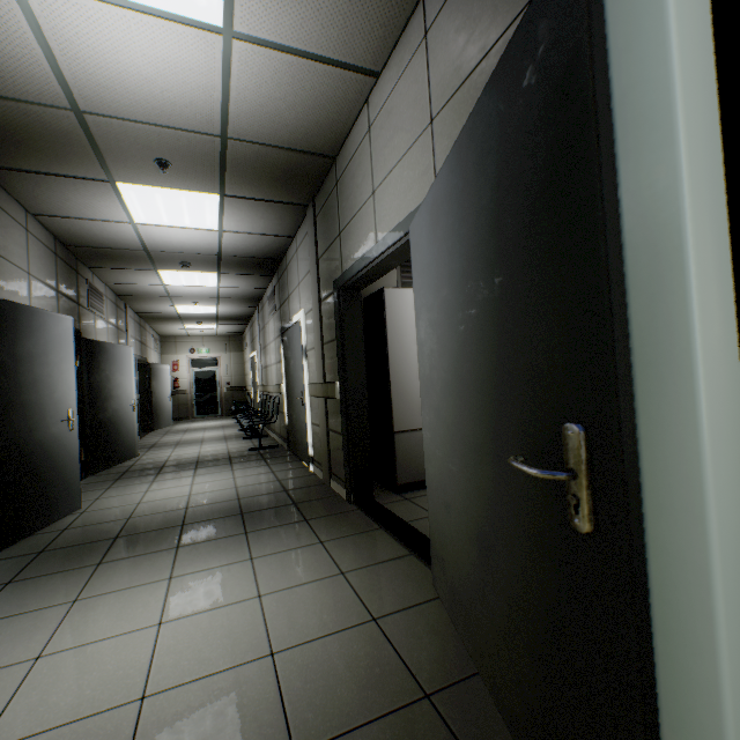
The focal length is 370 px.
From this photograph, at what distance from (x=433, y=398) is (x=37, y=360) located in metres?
3.72

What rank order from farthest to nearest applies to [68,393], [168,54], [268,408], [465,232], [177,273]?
[268,408] > [177,273] > [68,393] > [168,54] > [465,232]

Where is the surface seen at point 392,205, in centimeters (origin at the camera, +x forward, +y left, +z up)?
(252, -15, 112)

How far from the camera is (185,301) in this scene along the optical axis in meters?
8.78

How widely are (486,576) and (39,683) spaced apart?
1.93 meters

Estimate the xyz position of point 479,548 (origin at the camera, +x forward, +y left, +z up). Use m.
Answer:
(1.36, -0.40, -0.66)

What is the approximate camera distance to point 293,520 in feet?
10.6

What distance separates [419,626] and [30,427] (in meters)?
3.64

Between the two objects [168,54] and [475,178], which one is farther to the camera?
[168,54]

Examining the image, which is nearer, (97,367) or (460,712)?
(460,712)

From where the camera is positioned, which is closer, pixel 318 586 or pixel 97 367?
pixel 318 586

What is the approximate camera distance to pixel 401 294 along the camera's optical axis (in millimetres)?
3852

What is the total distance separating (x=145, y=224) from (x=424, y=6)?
4.06 meters

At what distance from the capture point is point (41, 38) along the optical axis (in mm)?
2160

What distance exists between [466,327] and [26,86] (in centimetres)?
335

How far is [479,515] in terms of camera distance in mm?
1344

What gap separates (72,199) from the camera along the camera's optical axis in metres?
3.92

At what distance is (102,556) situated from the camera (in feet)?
9.07

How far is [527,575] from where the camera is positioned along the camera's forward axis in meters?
1.03

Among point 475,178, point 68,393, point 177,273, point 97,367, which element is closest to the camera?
point 475,178

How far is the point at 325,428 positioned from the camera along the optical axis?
4.25 meters

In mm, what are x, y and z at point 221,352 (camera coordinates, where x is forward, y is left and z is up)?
(15133, 6077, 733)

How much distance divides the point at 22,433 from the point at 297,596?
2891 millimetres
